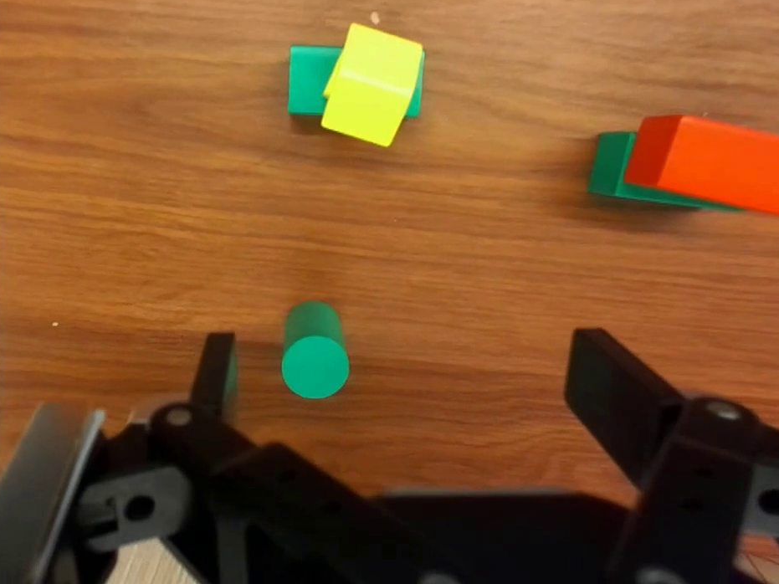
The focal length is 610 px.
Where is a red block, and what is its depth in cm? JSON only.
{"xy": [738, 163], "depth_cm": 25.1}
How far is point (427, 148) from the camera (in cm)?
31.4
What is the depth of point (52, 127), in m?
0.32
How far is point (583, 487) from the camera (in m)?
0.35
